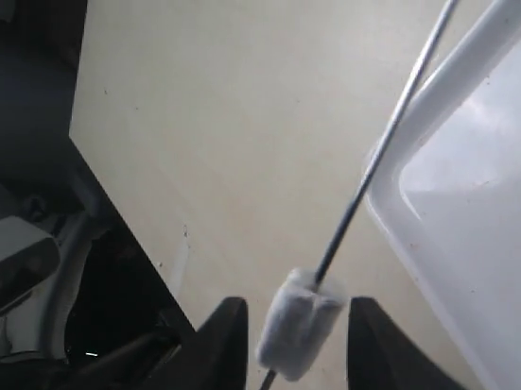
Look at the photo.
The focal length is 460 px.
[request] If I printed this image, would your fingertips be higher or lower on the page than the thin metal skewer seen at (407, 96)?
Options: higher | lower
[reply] lower
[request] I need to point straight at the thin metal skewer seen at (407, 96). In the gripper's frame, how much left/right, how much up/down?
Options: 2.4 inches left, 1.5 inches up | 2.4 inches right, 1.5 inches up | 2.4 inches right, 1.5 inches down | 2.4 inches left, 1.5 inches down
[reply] 2.4 inches right, 1.5 inches up
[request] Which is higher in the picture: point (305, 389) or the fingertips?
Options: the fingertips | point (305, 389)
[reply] the fingertips
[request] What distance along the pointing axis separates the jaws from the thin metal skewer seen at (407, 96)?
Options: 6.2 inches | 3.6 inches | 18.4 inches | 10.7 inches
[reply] 6.2 inches
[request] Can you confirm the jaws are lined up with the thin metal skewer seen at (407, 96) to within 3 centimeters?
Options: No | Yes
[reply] No
